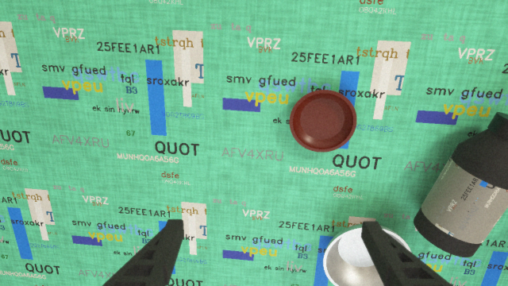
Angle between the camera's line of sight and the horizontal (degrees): 66
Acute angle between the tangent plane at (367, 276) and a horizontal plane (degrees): 50
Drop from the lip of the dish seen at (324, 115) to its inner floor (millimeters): 7
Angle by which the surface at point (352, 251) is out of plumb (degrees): 90
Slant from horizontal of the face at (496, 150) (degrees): 47
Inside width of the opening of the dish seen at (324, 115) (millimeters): 50
